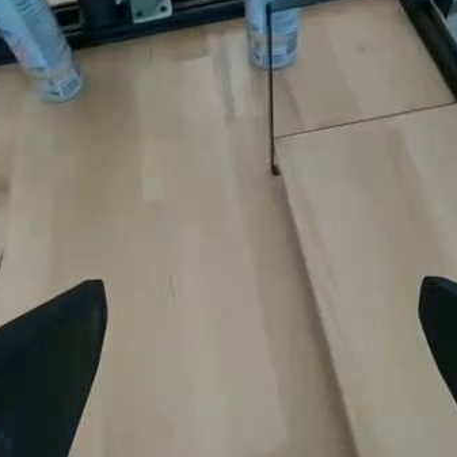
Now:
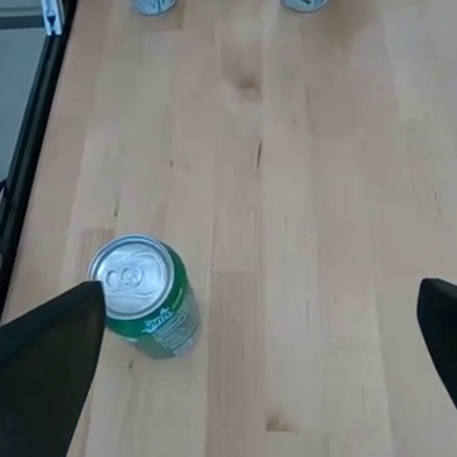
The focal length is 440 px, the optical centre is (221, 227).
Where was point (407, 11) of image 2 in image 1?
[159, 86]
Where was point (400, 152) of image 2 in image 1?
[140, 237]
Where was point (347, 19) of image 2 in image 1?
[102, 103]
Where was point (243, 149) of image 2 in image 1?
out of view
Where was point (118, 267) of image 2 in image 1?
out of view
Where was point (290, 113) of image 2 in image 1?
[36, 212]
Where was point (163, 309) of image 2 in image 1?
out of view
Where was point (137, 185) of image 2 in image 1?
out of view
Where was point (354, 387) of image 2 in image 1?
out of view
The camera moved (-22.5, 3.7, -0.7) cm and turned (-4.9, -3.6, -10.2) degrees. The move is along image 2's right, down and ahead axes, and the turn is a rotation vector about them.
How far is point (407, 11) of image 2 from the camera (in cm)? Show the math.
Same point in image 1: (159, 86)
Lens distortion: small
With the camera's turn undone = (159, 86) rotated by (4.9, 3.6, 10.2) degrees = (215, 38)
Parallax in x = 215 - 407 = -192 px
Pixels from centre = 215 - 221 = -6 px
Depth = (focal length * move right - pixels from centre * move ahead) / parallax = (440 * (-22.5) - (-6) * (-0.7)) / (-192) = (-9900 - 4.2) / (-192) = -9904.2 / (-192) = 51.6 cm
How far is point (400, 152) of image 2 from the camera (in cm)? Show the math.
Same point in image 1: (140, 237)
Lens distortion: small
With the camera's turn undone = (140, 237) rotated by (4.9, 3.6, 10.2) degrees = (171, 188)
Parallax in x = 171 - 400 = -229 px
Pixels from centre = 171 - 221 = -50 px
Depth = (focal length * move right - pixels from centre * move ahead) / parallax = (440 * (-22.5) - (-50) * (-0.7)) / (-229) = (-9900 - 35) / (-229) = -9935 / (-229) = 43.4 cm
